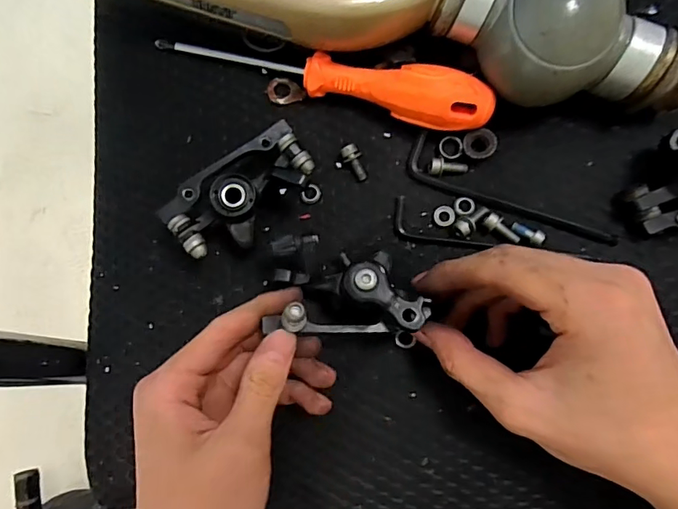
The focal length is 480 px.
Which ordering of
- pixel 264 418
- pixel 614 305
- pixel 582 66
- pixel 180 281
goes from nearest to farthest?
pixel 614 305, pixel 264 418, pixel 582 66, pixel 180 281

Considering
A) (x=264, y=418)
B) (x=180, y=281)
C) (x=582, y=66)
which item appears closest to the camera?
(x=264, y=418)

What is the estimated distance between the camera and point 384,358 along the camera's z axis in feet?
0.889

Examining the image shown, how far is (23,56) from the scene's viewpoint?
2.567ft

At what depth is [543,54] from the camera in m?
0.241

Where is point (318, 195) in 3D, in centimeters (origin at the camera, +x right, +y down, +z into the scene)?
(-1.3, -3.5, 28.5)

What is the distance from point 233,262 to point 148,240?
53 millimetres

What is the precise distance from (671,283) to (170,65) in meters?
0.309

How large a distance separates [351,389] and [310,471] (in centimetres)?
5.1

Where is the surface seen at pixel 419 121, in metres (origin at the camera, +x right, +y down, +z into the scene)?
(0.044, -0.075, 0.278)

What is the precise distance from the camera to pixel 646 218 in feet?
0.879

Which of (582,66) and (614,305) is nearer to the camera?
(614,305)

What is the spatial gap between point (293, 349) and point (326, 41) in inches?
6.57

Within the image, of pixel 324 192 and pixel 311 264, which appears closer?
pixel 311 264

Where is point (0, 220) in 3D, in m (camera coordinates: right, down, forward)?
(-0.583, -0.058, 0.788)

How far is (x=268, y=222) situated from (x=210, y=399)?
104mm

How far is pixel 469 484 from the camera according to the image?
0.264 metres

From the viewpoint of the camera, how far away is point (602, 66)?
0.254m

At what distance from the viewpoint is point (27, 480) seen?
1.925 ft

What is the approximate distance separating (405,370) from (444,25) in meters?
0.186

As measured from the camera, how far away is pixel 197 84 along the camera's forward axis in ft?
0.956

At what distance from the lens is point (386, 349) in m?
0.272

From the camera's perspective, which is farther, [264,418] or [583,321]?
[264,418]
